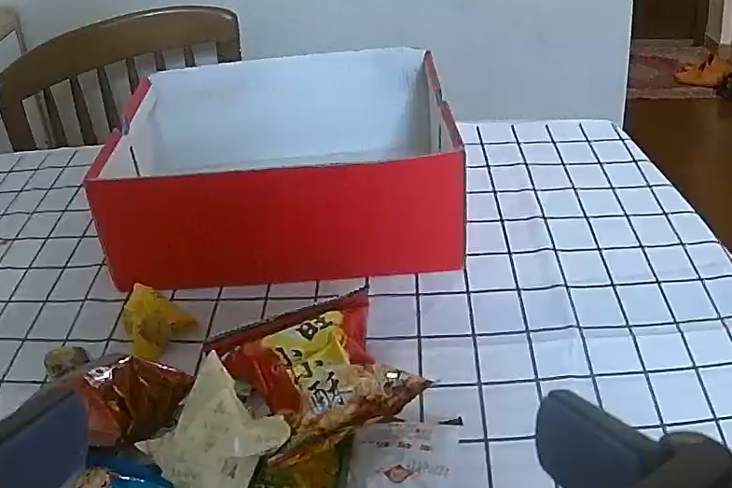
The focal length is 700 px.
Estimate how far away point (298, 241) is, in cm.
52.2
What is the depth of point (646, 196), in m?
0.599
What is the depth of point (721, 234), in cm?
179.7
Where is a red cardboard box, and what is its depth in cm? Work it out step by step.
Location: (374, 206)
Endpoints: (85, 184), (464, 156)
Span in pixels = sqrt((464 - 85)**2 + (184 - 156)**2) = 380 px
Actual span ~ 27.5 cm
Depth = focal length * actual span / span in pixels = 700 * 27.5 / 380 = 50.7 cm
